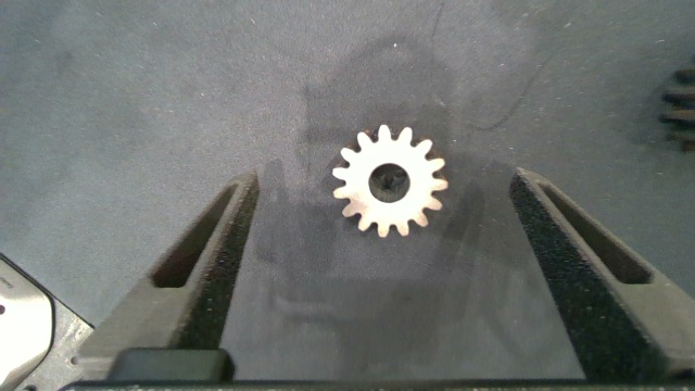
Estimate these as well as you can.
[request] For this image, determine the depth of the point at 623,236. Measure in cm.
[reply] 14.9 cm
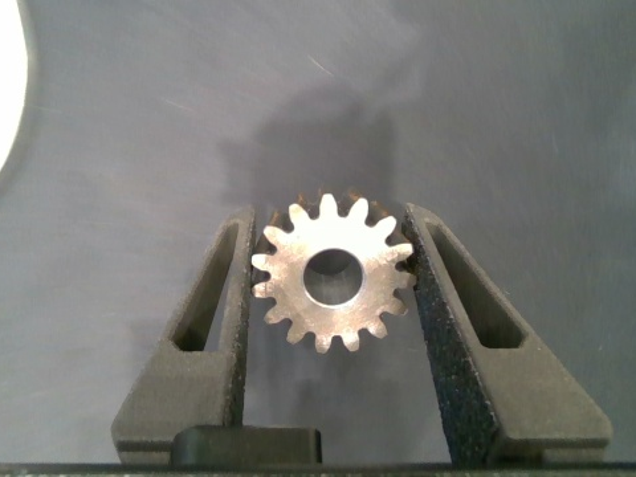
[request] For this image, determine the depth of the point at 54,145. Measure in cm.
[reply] 15.0 cm
